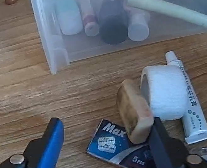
**Relative to the camera, is the blue blade box at pixel (121, 150) farther off than the pale yellow tube at pixel (169, 8)? Return a boolean.**
False

**Depth reading at the beige eraser block at pixel (134, 112)? Answer in metres. Just the number.**
0.109

**Please tell me the depth of the white ointment tube at pixel (192, 112) as seen from the camera. Answer in metres. Just the number.**
0.130

